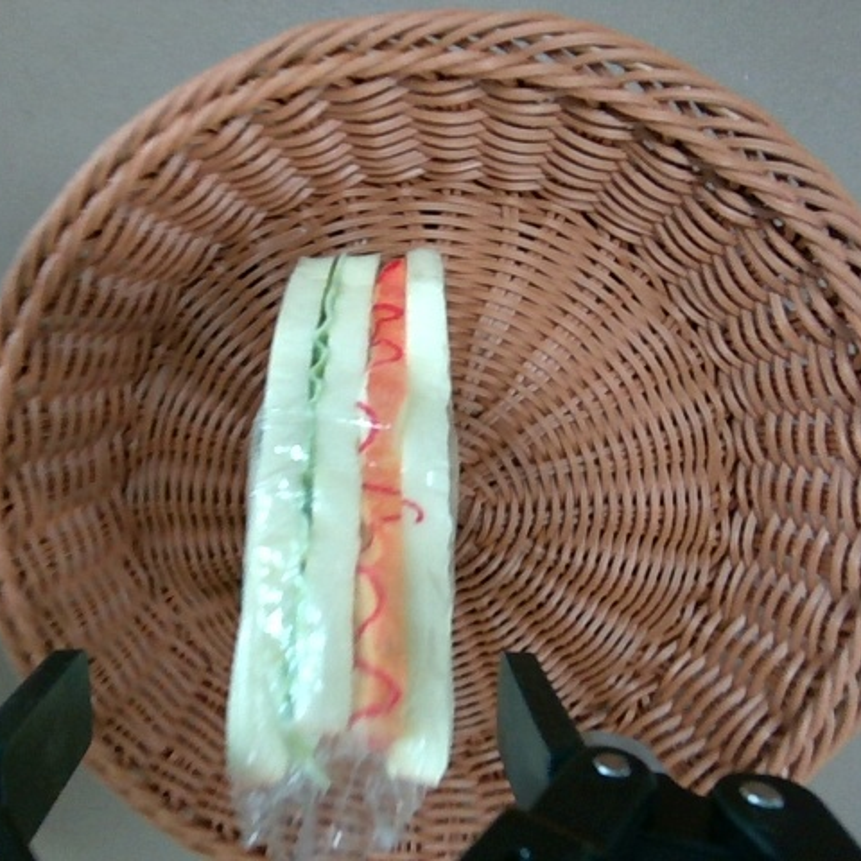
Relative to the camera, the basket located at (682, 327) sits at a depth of 23.2 cm.
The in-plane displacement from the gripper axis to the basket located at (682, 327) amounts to 12.4 cm to the right and 7.7 cm up.
